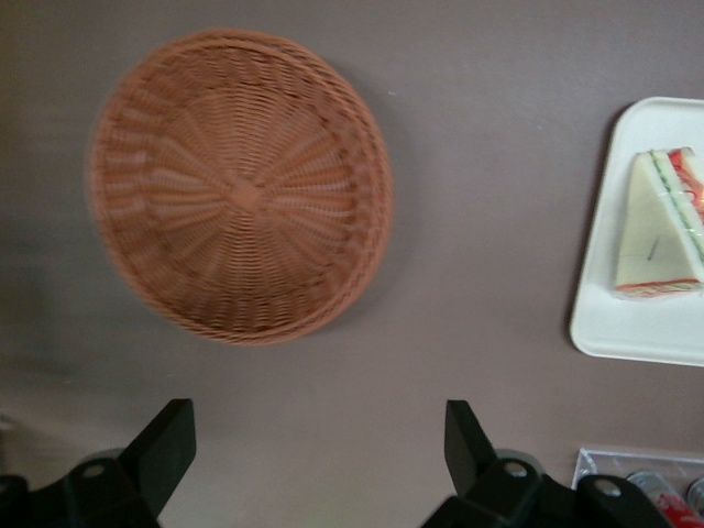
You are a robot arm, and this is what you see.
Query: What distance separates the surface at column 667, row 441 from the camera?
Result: 49.6 centimetres
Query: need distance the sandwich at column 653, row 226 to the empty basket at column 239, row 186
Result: 40.7 centimetres
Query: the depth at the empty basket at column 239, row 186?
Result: 43.8 centimetres
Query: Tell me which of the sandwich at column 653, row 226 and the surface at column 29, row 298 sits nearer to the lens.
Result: the sandwich at column 653, row 226
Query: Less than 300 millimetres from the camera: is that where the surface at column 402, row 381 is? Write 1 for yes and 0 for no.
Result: 0
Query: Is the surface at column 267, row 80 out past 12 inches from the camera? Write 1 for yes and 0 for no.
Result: 1
